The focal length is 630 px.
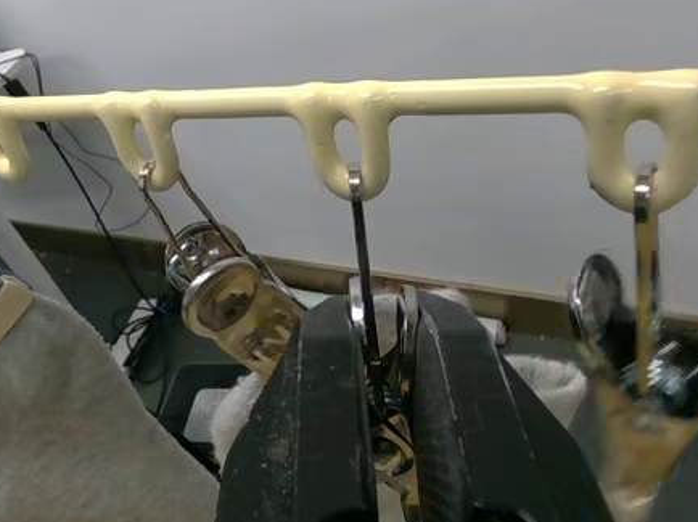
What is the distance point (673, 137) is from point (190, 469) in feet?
0.718

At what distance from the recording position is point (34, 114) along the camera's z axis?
4.91 inches

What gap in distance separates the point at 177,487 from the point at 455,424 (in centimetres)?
20.9

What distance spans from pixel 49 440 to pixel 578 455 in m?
0.196

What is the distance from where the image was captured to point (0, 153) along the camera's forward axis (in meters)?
0.134

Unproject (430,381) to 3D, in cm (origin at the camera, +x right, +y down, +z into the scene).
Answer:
(1.1, 1.6, 8.3)

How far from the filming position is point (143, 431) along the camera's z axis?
23.6 centimetres

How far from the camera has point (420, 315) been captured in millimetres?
93

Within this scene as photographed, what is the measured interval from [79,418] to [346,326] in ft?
0.551

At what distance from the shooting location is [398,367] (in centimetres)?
9.6

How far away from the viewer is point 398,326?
0.318ft

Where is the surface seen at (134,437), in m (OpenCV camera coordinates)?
(-0.081, 0.066, 0.234)

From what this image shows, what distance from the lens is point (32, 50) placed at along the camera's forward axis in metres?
1.142

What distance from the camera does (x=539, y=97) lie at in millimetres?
91

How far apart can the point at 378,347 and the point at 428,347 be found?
12 mm

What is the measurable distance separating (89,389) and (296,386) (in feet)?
0.553

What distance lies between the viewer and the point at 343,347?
0.081m

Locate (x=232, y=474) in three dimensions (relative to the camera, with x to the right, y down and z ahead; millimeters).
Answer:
(-12, 22, 65)
